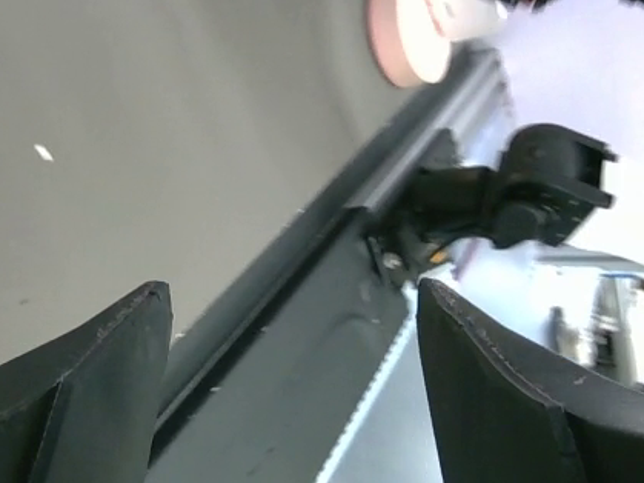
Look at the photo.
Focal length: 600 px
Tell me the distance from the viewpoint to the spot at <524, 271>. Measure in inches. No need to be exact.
32

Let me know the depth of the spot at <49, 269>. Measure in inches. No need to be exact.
10

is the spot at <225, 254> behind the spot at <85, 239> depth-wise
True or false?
True.

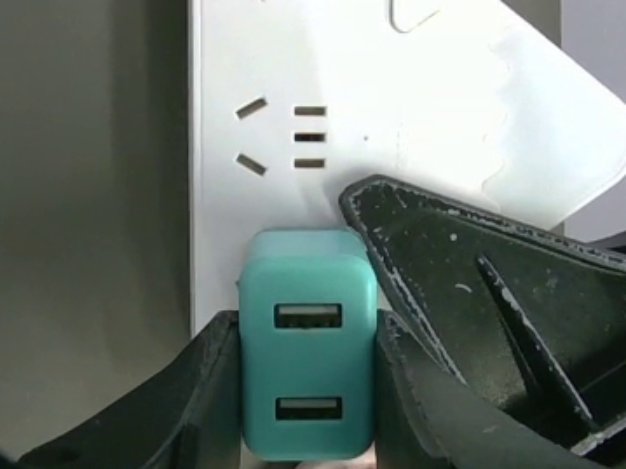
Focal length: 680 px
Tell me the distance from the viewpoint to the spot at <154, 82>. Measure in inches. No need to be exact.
7

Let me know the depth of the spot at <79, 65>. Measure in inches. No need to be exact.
7

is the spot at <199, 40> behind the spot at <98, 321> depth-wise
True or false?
False.

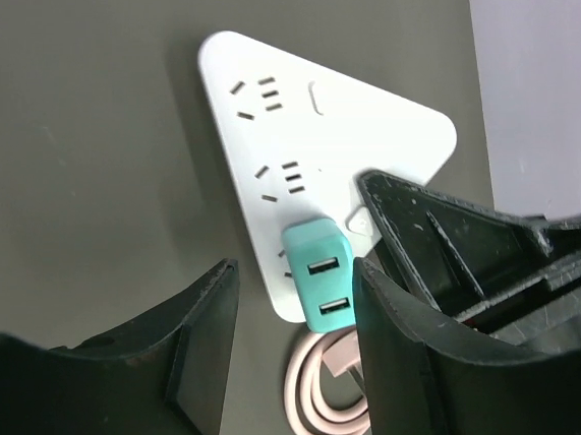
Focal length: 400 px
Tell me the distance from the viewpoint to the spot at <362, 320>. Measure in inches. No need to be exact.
5

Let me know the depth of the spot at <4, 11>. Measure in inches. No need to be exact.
6

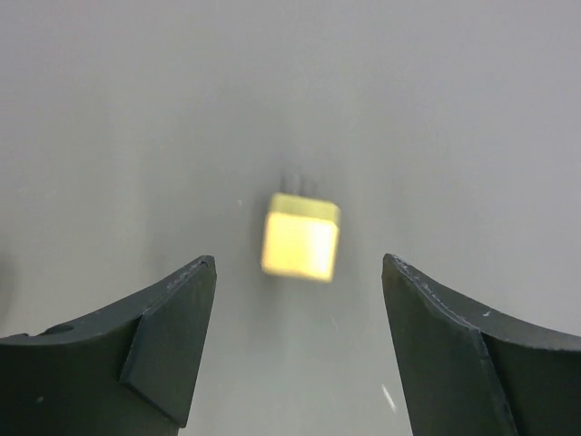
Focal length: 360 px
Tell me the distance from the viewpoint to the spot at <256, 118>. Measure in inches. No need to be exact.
9

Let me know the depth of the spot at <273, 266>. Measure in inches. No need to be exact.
8

